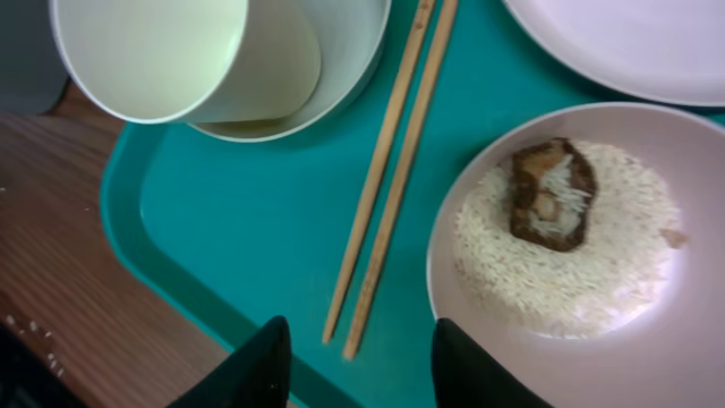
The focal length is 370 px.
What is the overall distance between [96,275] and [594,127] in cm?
29.6

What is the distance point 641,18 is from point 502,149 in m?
0.088

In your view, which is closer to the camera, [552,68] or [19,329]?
[552,68]

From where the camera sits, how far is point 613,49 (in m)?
0.156

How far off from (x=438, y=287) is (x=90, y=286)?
0.239 metres

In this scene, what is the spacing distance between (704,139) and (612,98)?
4.9 centimetres

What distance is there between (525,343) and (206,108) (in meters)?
0.161

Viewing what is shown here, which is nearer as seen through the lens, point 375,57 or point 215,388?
point 215,388

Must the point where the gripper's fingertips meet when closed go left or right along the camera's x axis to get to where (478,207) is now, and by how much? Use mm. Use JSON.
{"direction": "right", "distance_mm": 53}

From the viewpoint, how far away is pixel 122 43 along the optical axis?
0.431ft

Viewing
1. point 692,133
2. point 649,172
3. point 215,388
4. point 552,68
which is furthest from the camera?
point 552,68

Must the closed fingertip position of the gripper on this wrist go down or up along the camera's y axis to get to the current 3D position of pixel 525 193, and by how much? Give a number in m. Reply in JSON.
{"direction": "up", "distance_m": 0.038}

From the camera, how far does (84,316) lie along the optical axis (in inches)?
9.90

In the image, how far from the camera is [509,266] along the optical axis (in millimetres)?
168

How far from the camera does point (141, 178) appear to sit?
0.226 metres

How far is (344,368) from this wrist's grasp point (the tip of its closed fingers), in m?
0.126

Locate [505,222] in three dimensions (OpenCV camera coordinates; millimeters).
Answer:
(64, 9, 159)

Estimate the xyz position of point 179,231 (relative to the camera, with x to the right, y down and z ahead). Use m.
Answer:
(-0.110, 0.018, 0.225)

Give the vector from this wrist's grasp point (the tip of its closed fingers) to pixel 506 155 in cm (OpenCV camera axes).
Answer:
(5.9, -5.3, 5.1)

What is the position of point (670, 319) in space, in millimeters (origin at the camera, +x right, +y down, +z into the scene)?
(135, 51, 158)

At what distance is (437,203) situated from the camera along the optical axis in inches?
7.31

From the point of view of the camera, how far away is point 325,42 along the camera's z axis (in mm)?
186

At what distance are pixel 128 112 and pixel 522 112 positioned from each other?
0.162 metres

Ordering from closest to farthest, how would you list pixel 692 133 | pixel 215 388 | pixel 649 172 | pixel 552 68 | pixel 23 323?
1. pixel 215 388
2. pixel 692 133
3. pixel 649 172
4. pixel 552 68
5. pixel 23 323

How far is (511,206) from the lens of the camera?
0.510 ft

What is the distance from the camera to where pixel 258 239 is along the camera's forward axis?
0.212 metres

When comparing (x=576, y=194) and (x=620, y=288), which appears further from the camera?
(x=620, y=288)
